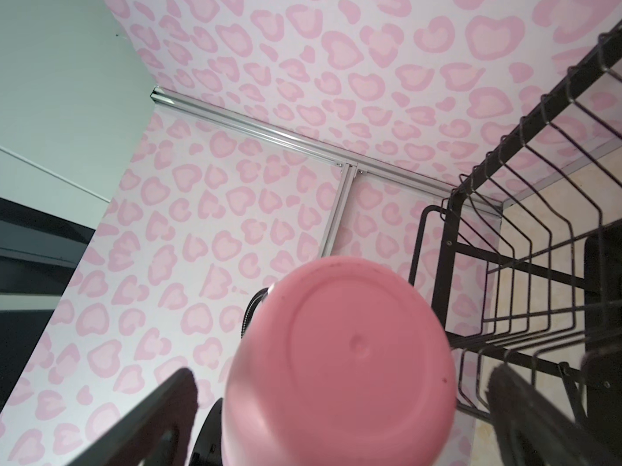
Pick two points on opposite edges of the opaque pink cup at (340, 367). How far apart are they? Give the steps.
Actual size ≈ 6.2 cm
Opposite edges: (231, 367), (454, 367)
Size in the image = 454 - 231 = 223 px
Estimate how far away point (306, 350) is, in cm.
7.8
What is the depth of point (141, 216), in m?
0.736
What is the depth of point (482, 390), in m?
0.606
